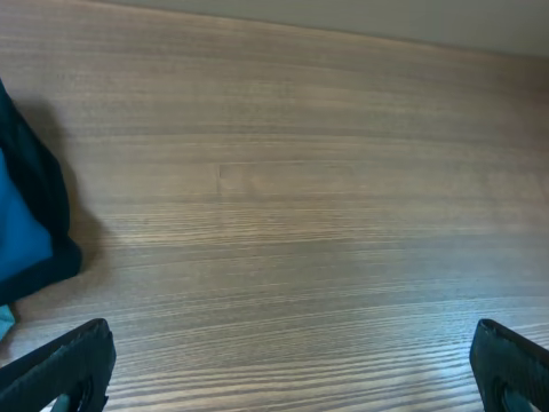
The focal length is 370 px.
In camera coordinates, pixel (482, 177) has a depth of 513 mm.
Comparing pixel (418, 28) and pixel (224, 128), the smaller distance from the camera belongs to pixel (224, 128).
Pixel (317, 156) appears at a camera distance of 472 mm.
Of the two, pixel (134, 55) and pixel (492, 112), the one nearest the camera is pixel (134, 55).
